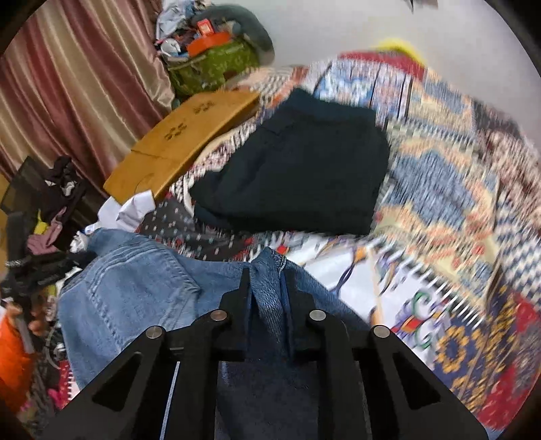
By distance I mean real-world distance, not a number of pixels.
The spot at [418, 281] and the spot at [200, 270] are 18.5 cm apart.
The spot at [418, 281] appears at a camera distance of 12.6 cm.
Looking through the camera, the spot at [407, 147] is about 23.8 cm away.
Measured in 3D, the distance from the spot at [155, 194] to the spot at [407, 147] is 49.0 cm.
